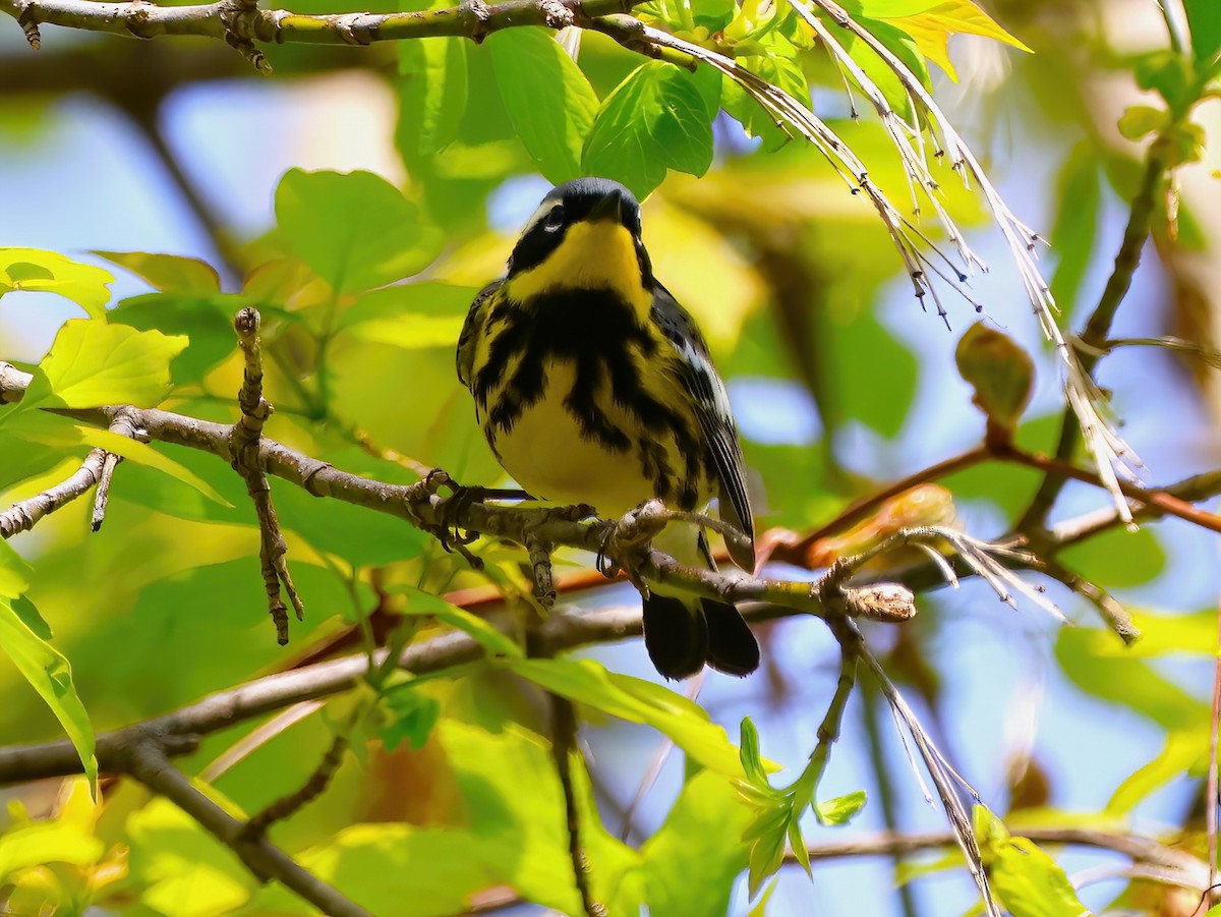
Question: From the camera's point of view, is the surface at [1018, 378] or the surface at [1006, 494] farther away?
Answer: surface at [1006, 494]

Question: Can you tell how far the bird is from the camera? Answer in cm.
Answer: 40.0

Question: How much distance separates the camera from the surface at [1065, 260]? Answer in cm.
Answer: 42.5

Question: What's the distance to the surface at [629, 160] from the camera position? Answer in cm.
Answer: 30.8

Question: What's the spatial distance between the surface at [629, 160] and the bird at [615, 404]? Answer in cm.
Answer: 9.9

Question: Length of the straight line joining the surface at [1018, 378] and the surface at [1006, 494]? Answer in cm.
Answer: 9.0

